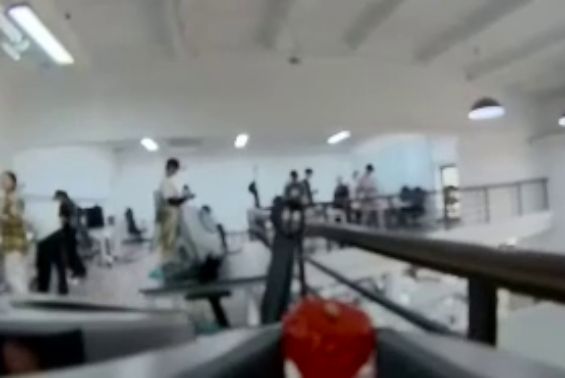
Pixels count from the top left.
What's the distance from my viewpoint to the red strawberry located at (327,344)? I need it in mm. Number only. 80
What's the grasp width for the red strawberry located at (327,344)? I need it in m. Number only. 0.025
